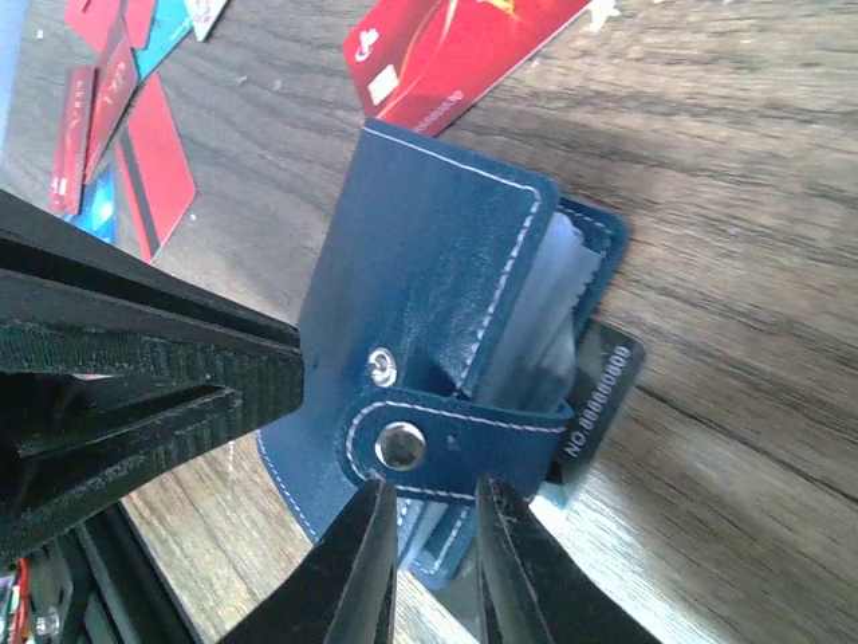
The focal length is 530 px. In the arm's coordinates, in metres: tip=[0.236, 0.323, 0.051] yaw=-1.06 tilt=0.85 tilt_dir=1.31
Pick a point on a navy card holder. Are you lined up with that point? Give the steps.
Navy card holder: pixel (439, 227)
Spot straight below the gripper: (474, 499)
Error right in the image ≈ -0.007 m
Error up in the image ≈ 0.057 m
Image right, in the arm's axes = (cos(yaw), sin(yaw)) = (cos(-1.06), sin(-1.06)) = (0.489, -0.872)
Image up, in the arm's axes = (-sin(yaw), cos(yaw)) = (0.872, 0.489)
Move = error right · image right + error up · image up = -0.007 · (0.489, -0.872) + 0.057 · (0.872, 0.489) = (0.046, 0.034) m
Target = tip + move = (0.236, 0.323) + (0.046, 0.034) = (0.282, 0.357) m
Distance to move = √(0.046² + 0.034²) = 0.057 m
Lined up (within 0.02 m)? 0.057 ≥ 0.02, so no
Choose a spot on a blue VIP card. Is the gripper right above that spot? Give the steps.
Blue VIP card: pixel (170, 20)
Spot straight below the gripper: (474, 499)
Error right in the image ≈ -0.185 m
Error up in the image ≈ 0.197 m
Image right, in the arm's axes = (cos(yaw), sin(yaw)) = (cos(-1.06), sin(-1.06)) = (0.489, -0.872)
Image up, in the arm's axes = (-sin(yaw), cos(yaw)) = (0.872, 0.489)
Move = error right · image right + error up · image up = -0.185 · (0.489, -0.872) + 0.197 · (0.872, 0.489) = (0.081, 0.258) m
Target = tip + move = (0.236, 0.323) + (0.081, 0.258) = (0.317, 0.581) m
Distance to move = √(0.081² + 0.258²) = 0.270 m
Lined up (within 0.02 m)? 0.270 ≥ 0.02, so no
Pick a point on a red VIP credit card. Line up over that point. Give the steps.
Red VIP credit card: pixel (424, 59)
Spot straight below the gripper: (474, 499)
Error right in the image ≈ -0.030 m
Error up in the image ≈ 0.116 m
Image right, in the arm's axes = (cos(yaw), sin(yaw)) = (cos(-1.06), sin(-1.06)) = (0.489, -0.872)
Image up, in the arm's axes = (-sin(yaw), cos(yaw)) = (0.872, 0.489)
Move = error right · image right + error up · image up = -0.030 · (0.489, -0.872) + 0.116 · (0.872, 0.489) = (0.086, 0.083) m
Target = tip + move = (0.236, 0.323) + (0.086, 0.083) = (0.322, 0.406) m
Distance to move = √(0.086² + 0.083²) = 0.120 m
Lined up before the move (within 0.02 m)? 0.120 ≥ 0.02, so no
